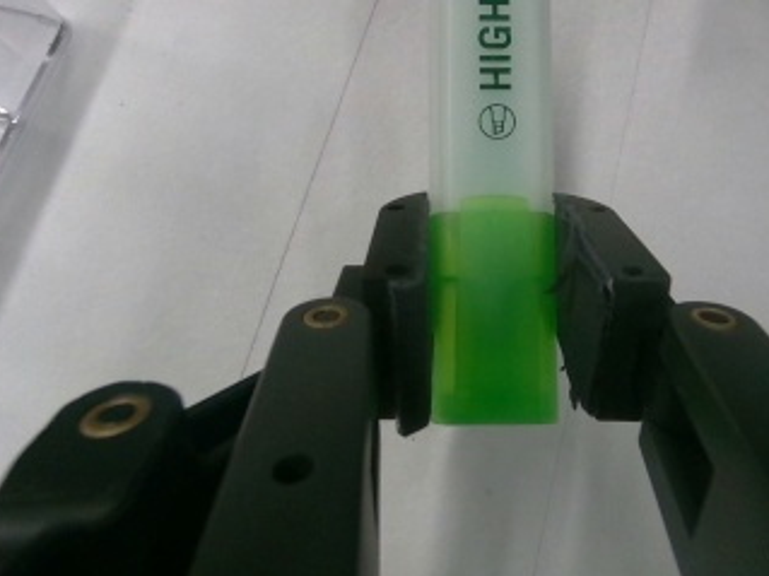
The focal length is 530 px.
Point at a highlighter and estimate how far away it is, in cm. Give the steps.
Position in the image: (500, 97)
Opposite edges: (430, 212), (553, 212)
Size in the image = 553 - 430 = 123 px
Physical size ~ 2.2 cm
Depth = focal length * physical size / size in the image = 530 * 2.2 / 123 = 9.5 cm
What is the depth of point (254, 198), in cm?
16.5
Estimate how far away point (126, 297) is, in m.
0.159
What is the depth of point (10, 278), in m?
0.162
